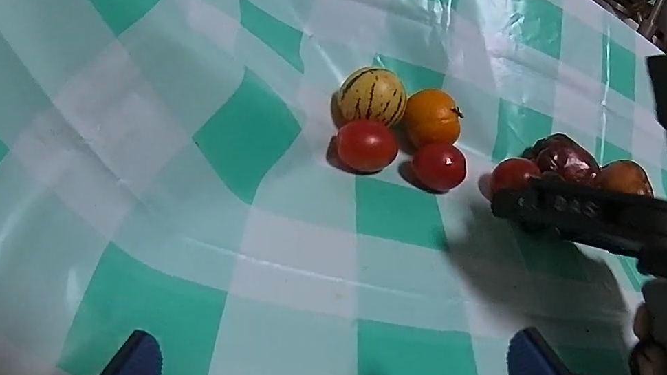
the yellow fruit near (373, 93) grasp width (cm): 4.5
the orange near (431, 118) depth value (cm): 27.6
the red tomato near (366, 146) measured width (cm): 4.0
